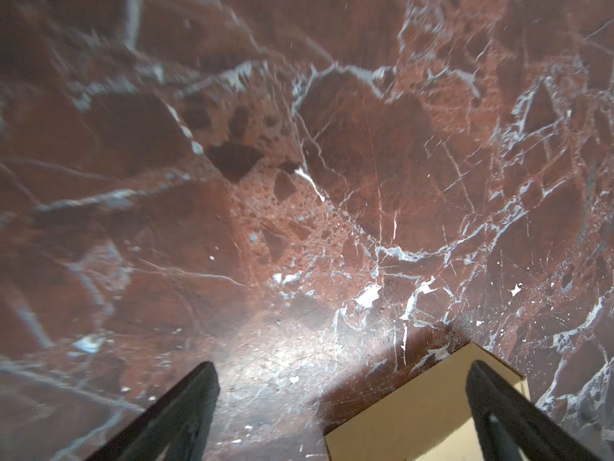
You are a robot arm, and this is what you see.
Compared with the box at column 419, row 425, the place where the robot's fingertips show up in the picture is higher.
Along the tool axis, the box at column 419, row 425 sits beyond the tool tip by 0.046 meters.
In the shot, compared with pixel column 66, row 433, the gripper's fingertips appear higher.
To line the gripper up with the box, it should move 0.057 meters to the right and 0.114 meters down.
